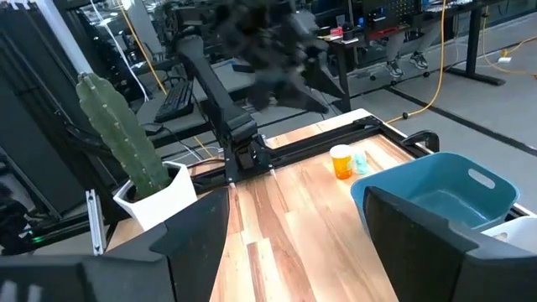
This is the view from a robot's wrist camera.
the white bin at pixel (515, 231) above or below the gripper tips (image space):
below
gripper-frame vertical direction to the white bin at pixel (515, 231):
down
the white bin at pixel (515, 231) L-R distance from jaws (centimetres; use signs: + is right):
+28.6
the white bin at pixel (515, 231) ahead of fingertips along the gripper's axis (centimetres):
17.9
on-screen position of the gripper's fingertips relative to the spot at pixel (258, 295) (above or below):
above
